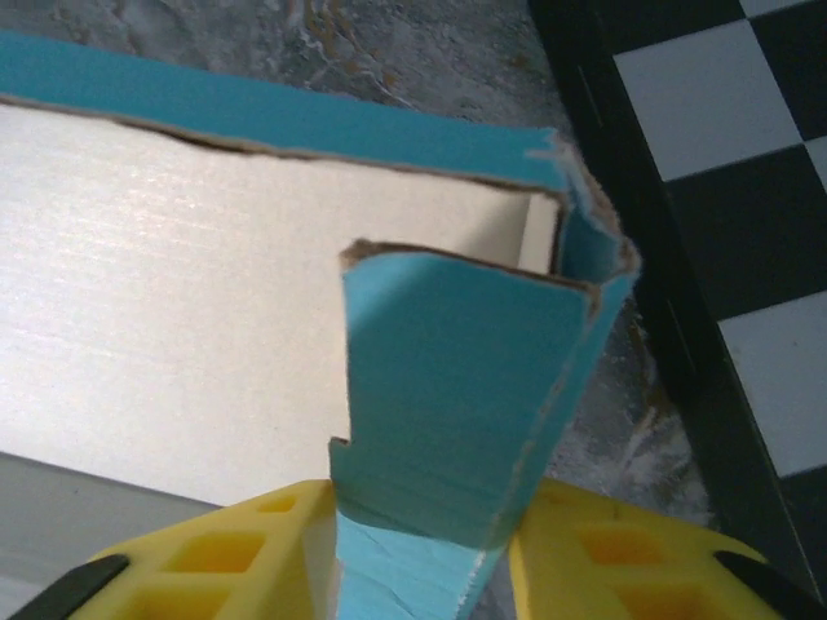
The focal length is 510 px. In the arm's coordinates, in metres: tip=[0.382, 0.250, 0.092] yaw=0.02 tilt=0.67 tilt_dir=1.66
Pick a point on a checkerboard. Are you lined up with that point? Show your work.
Checkerboard: pixel (725, 116)
Where the gripper would land if it went straight down: (420, 501)
Error right in the image ≈ 0.085 m
Error up in the image ≈ 0.094 m
Image right, in the arm's axes = (cos(yaw), sin(yaw)) = (cos(0.02), sin(0.02)) = (1.000, 0.020)
Image up, in the arm's axes = (-sin(yaw), cos(yaw)) = (-0.020, 1.000)
Move = error right · image right + error up · image up = 0.085 · (1.000, 0.020) + 0.094 · (-0.020, 1.000) = (0.083, 0.096) m
Target = tip + move = (0.382, 0.250) + (0.083, 0.096) = (0.465, 0.346) m
Length of the move = √(0.083² + 0.096²) = 0.127 m
Lined up (within 0.02 m)? 0.127 ≥ 0.02, so no
